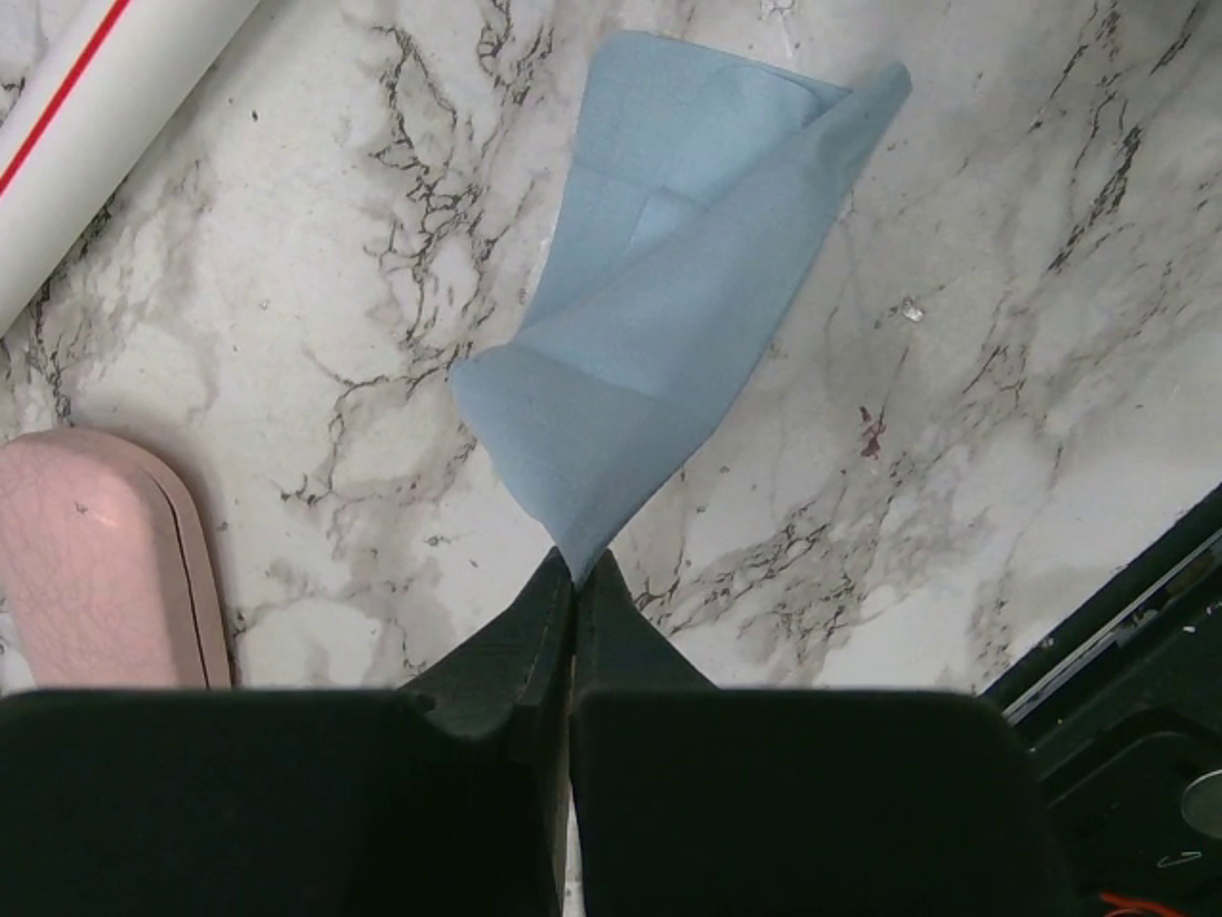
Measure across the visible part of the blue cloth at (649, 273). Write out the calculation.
Real span ~ 6.0 cm
Opposite edges: (557, 222), (771, 341)
Apparent span = sqrt((771 - 557)**2 + (341 - 222)**2) = 245 px
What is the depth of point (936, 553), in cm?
20.5
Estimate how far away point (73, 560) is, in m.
0.233
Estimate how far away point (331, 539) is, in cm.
25.3
